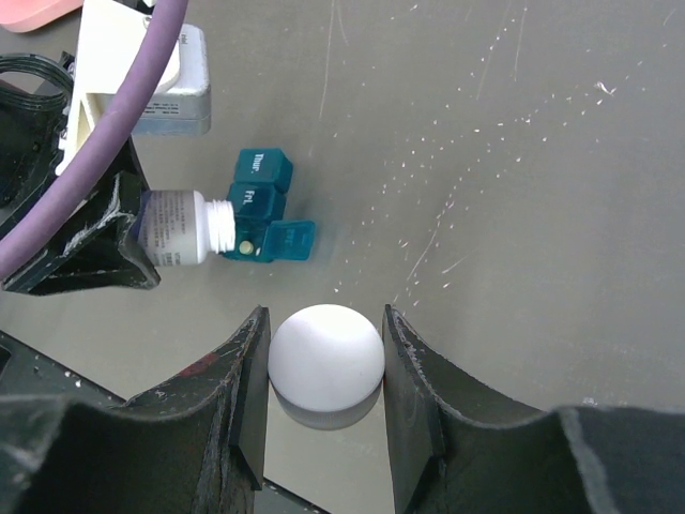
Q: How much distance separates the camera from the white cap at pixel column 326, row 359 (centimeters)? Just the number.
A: 13.3
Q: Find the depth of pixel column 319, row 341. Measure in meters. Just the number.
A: 0.137
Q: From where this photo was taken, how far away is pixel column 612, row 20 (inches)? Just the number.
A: 11.1
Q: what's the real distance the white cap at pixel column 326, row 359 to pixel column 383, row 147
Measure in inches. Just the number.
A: 8.7
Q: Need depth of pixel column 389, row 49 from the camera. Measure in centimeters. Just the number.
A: 33.9
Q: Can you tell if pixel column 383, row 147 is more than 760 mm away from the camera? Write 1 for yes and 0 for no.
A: 0
